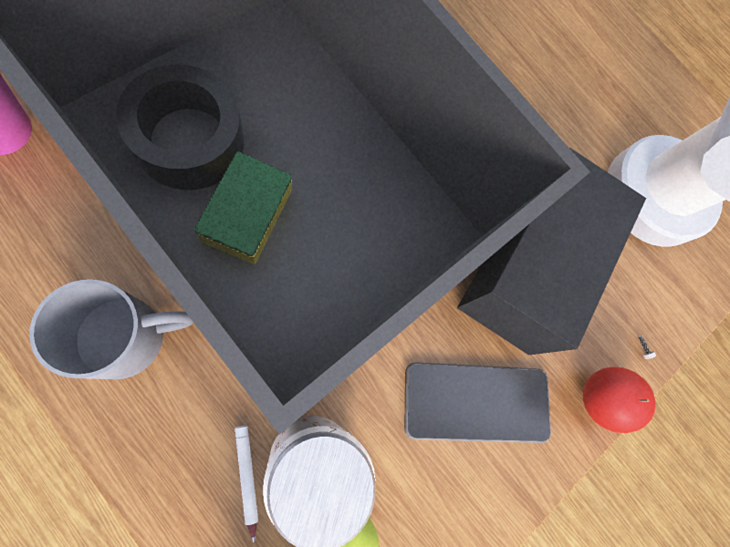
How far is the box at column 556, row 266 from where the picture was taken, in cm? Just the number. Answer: 42.4
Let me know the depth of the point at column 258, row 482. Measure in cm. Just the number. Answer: 41.9
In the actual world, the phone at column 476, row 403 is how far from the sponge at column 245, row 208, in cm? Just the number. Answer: 30.2
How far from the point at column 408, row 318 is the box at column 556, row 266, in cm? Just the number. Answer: 19.5
